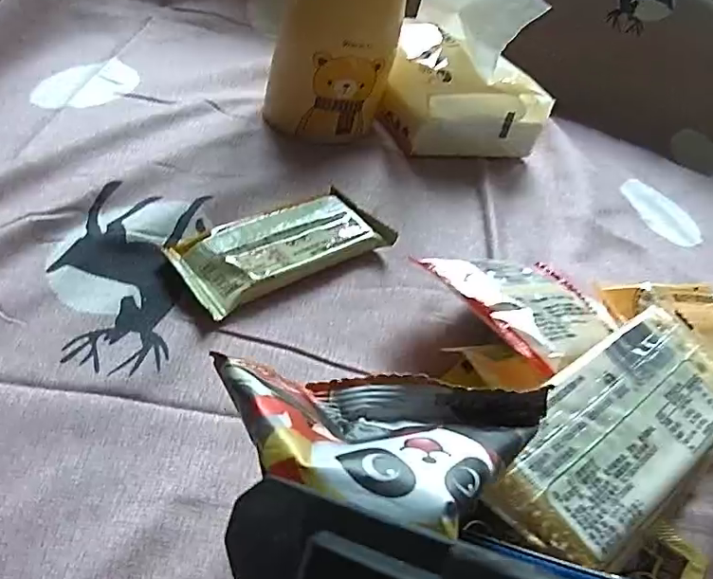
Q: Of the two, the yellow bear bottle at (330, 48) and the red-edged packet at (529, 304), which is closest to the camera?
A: the red-edged packet
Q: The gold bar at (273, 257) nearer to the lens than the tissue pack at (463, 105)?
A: yes
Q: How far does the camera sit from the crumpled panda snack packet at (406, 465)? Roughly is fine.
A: 10 cm
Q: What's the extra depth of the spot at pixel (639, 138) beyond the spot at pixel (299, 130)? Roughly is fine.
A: 17 cm
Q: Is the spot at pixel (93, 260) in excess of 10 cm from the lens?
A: yes
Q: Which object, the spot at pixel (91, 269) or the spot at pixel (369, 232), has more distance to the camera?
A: the spot at pixel (369, 232)
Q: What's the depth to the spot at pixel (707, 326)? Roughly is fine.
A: 23 cm
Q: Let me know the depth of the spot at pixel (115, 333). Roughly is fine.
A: 19 cm
